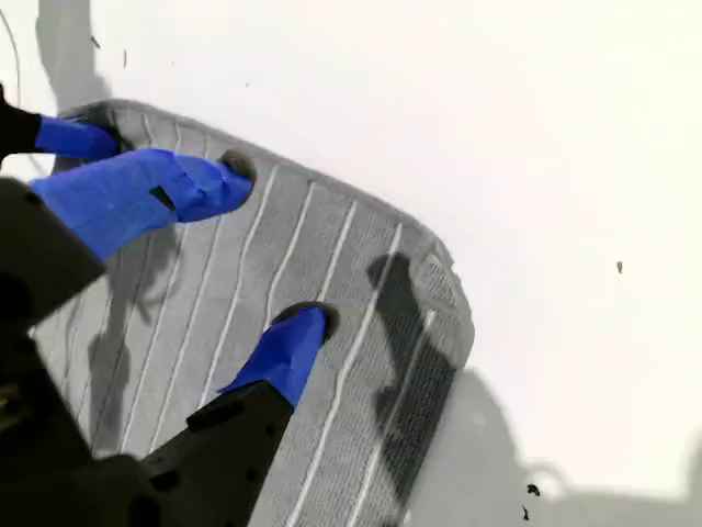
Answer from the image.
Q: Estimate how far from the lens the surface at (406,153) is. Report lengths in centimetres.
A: 18.9
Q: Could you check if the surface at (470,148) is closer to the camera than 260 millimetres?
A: yes
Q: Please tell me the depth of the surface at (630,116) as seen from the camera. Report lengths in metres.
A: 0.142
